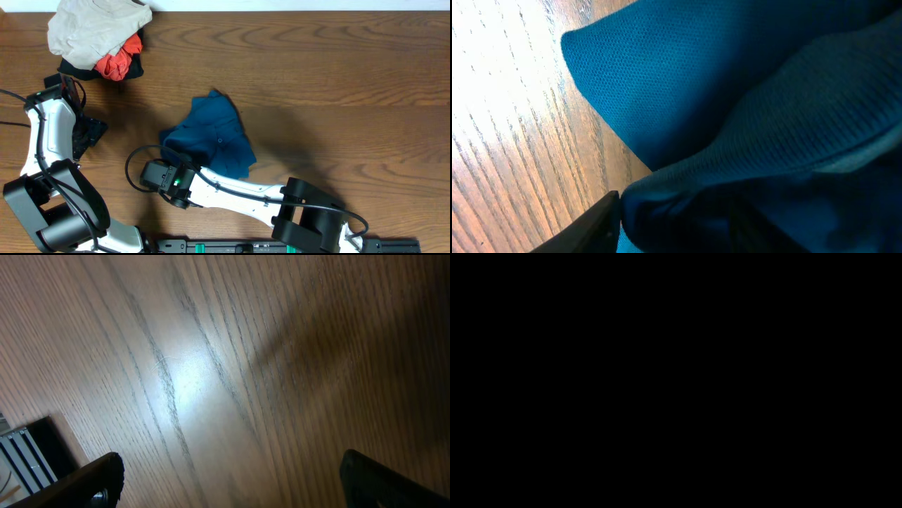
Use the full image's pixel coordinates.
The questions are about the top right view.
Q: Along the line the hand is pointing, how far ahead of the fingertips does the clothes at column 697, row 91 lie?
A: Roughly 0.015 m ahead of the tips.
